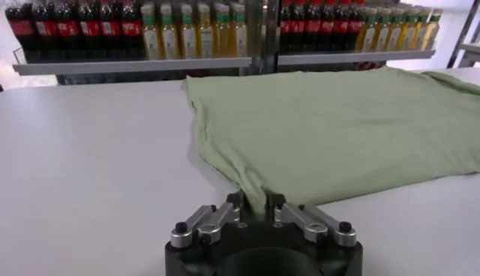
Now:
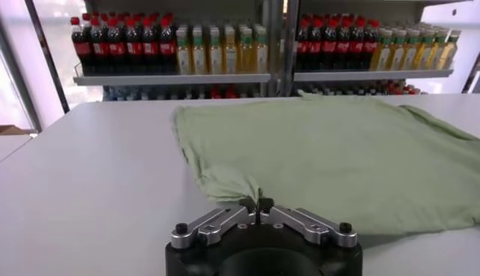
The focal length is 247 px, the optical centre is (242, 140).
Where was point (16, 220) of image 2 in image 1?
out of view
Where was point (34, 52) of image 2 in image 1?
out of view
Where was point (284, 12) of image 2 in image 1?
out of view
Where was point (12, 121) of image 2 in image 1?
out of view
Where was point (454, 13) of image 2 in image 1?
out of view
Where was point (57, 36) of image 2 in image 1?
out of view
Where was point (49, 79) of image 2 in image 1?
out of view
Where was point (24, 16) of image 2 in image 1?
out of view
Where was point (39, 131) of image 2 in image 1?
out of view
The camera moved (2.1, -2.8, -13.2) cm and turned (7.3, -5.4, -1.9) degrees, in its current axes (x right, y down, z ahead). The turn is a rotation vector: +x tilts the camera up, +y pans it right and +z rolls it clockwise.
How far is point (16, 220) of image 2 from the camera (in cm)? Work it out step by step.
In image 1: out of view, so can't triangulate
Estimated depth ~ 30.8 cm
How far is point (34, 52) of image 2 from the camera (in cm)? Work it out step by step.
In image 1: out of view, so can't triangulate
Estimated depth ~ 155.7 cm
